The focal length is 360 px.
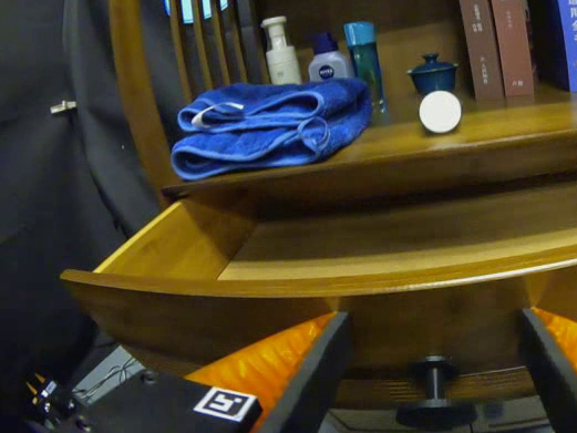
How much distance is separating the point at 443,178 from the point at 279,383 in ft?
1.208

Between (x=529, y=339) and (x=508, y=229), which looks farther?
(x=508, y=229)

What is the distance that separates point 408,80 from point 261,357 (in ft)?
1.843

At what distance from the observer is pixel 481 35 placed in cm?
33.5

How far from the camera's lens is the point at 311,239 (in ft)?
1.339

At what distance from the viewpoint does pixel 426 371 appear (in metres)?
0.140

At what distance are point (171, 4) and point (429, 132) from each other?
364mm

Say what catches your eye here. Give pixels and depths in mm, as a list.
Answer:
- dark round knob (434, 372): 137 mm
- small blue lidded cup (433, 75): 417 mm
- folded blue towel (270, 124): 307 mm

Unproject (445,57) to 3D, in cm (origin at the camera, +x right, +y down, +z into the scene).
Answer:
(23.8, -29.9, 49.3)

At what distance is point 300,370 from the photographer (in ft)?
0.345

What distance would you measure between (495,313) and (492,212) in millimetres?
256

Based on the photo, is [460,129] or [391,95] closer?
[460,129]

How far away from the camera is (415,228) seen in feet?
1.183

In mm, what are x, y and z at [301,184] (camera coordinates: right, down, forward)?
(17, -46, 464)

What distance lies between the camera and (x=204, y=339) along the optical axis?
7.29 inches

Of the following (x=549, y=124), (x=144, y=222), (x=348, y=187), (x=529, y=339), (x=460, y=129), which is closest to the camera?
(x=529, y=339)

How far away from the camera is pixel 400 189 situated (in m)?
0.425

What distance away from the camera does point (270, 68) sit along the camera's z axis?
19.01 inches
